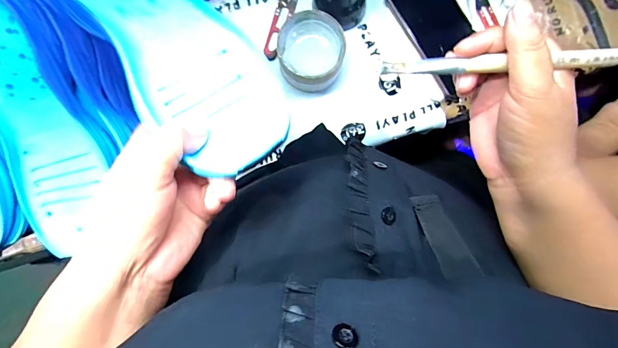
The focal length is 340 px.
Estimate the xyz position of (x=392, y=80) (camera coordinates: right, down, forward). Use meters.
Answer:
(0.113, -0.126, 0.458)

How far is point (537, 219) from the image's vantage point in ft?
0.803

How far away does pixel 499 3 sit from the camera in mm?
468

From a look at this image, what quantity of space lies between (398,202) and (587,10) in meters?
0.480

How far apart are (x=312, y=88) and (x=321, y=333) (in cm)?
34.5

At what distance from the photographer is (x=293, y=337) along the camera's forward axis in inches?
6.01

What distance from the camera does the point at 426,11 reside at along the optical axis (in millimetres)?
444

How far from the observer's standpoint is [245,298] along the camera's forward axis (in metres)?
0.177

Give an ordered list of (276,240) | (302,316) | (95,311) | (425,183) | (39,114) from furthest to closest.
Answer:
1. (39,114)
2. (425,183)
3. (276,240)
4. (95,311)
5. (302,316)

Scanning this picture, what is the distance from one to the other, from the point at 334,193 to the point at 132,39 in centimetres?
19.7

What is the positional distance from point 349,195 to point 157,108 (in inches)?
5.96

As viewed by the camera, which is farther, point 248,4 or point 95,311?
point 248,4

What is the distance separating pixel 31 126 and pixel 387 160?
0.355m

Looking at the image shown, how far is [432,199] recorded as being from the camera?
0.277 metres

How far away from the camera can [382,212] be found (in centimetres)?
24.9

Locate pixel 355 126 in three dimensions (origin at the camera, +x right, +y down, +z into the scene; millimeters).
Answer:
(62, -63, 451)

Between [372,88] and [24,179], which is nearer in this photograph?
[24,179]

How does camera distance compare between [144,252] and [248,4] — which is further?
[248,4]

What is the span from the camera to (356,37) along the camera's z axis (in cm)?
46.2

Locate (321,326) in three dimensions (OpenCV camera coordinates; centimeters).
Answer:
(0.6, 7.0, 15.9)

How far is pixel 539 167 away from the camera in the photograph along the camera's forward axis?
224mm

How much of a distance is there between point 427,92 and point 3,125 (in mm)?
479

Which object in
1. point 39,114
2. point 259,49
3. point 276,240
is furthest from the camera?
point 259,49
